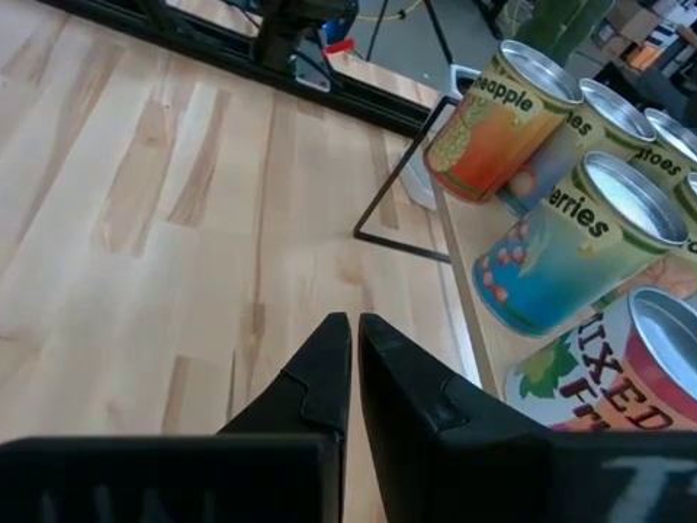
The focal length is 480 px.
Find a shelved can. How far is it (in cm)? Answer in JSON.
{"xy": [603, 225], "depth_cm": 23.9}
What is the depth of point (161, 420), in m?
0.323
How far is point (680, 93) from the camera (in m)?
3.286
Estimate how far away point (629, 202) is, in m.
0.244
